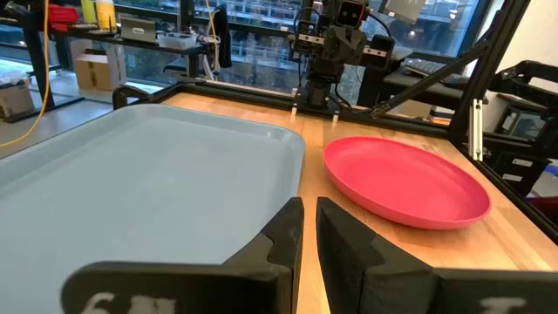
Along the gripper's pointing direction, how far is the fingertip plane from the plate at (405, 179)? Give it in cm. The plate at (405, 179) is 34.3cm ahead.
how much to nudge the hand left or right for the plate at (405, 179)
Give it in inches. Just about 7.9in to the right.
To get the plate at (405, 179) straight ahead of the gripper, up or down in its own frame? The gripper should go down.
